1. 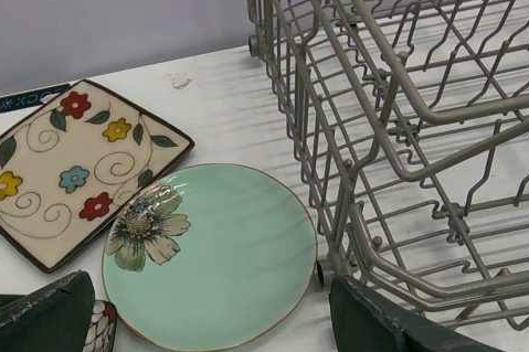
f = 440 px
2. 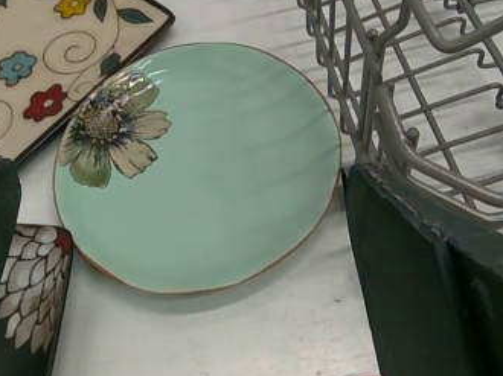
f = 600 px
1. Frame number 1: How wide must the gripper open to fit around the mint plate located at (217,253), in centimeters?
Around 19.5 cm
